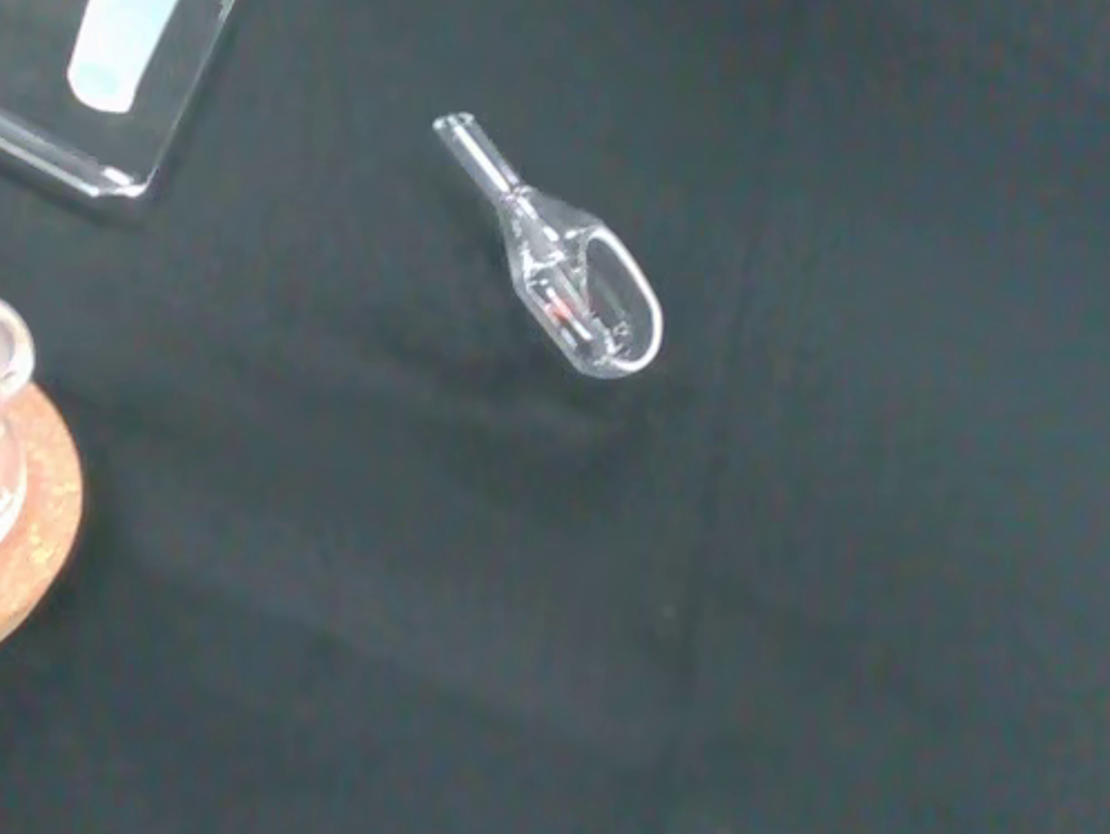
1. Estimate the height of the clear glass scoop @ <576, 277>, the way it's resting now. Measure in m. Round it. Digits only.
0.02
